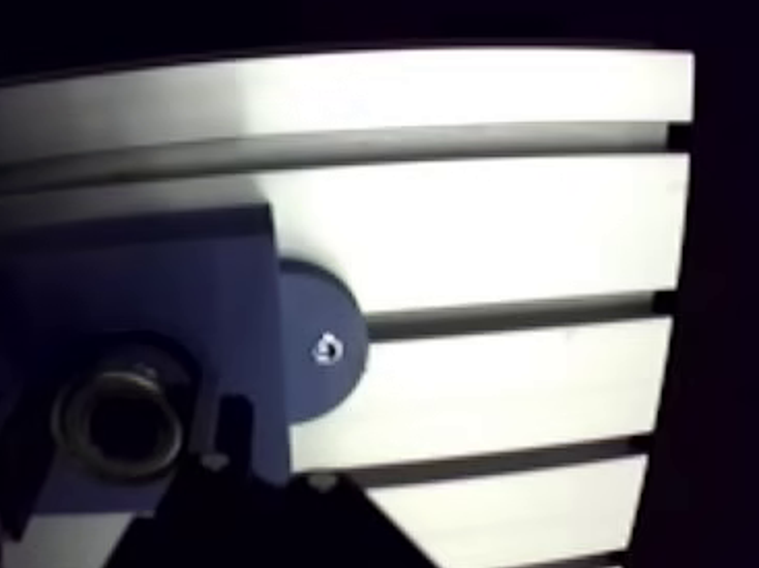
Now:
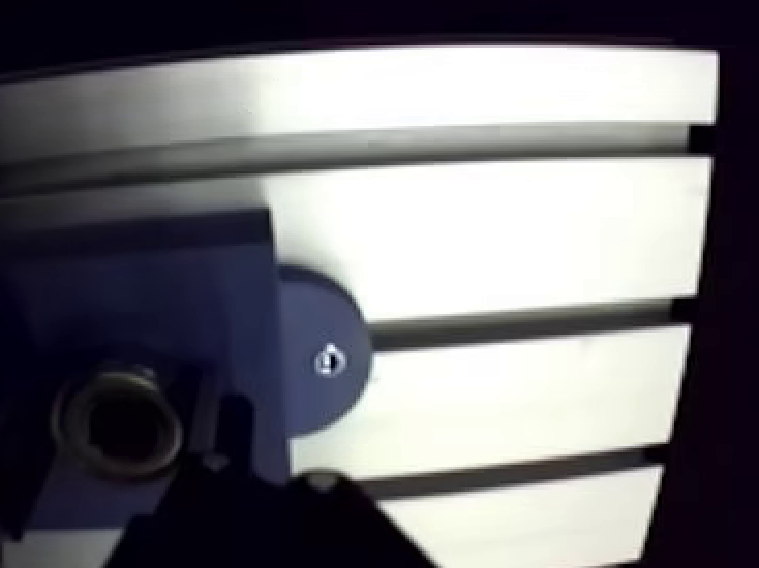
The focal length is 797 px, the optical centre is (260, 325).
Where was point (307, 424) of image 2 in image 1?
[306, 411]
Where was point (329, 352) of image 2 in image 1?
[327, 341]
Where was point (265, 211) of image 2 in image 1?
[265, 207]
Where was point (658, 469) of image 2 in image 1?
[643, 458]
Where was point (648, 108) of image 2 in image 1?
[626, 108]
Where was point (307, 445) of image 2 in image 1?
[306, 432]
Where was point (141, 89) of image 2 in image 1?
[138, 92]
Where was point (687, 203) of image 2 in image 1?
[666, 199]
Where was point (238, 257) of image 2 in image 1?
[235, 251]
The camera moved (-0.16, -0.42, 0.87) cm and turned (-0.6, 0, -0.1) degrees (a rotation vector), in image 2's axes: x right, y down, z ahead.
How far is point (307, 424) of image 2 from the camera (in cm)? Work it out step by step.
In image 1: (306, 411)
Lens distortion: small
With the camera's turn undone = (306, 411) rotated by (0.6, 0, 0.1) degrees = (306, 403)
Parallax in y = 403 − 424 = -21 px
Pixels from centre = 403 − 325 = 78 px
Depth = (focal length × move down − pixels from centre × move ahead) ÷ parallax = (797 × (-0.42) − 78 × 0.87) ÷ (-21) = (-334.74 − 67.86) ÷ (-21) = -402.6 ÷ (-21) = 19.2 cm
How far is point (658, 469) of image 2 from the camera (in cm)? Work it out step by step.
In image 1: (643, 458)
Lens distortion: too large to triangulate
Depth by eye ≈ 22.7 cm
